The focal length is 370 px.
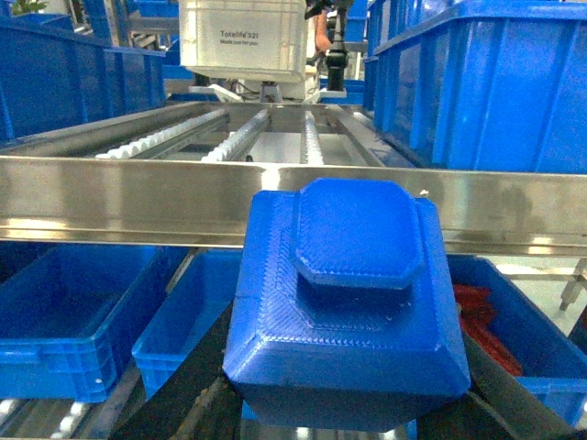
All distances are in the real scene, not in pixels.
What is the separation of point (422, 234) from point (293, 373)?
34 mm

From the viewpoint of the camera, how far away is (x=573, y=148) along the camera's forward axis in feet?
1.285

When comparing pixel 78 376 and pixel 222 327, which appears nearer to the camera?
pixel 222 327

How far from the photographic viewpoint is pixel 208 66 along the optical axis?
115.2cm

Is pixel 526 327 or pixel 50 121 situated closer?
pixel 50 121

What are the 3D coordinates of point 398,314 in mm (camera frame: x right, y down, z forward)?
(17, 15, 64)

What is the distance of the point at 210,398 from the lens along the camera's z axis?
0.061 metres

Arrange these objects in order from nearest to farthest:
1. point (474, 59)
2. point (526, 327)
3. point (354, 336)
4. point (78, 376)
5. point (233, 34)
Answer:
point (354, 336)
point (474, 59)
point (78, 376)
point (526, 327)
point (233, 34)

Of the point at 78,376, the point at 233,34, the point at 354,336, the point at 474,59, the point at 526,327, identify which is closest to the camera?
the point at 354,336

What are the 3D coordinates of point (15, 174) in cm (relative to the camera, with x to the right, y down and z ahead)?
(-31.0, -5.9, 40.0)

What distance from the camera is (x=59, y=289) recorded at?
1.067 meters

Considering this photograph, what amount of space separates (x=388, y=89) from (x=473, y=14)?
1.028 feet

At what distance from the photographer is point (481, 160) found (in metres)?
0.399

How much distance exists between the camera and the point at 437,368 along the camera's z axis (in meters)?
0.062

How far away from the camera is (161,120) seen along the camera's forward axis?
88.5 cm

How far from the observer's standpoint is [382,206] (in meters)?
0.071

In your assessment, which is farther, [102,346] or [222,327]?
[102,346]

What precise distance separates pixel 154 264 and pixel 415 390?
1.043 meters

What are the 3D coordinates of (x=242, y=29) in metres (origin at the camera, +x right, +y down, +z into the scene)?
(-0.163, -0.551, 1.019)

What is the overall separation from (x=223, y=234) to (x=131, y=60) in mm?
778

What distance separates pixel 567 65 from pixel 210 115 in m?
0.880

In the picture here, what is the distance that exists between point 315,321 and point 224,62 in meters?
1.219

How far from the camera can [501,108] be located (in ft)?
1.229
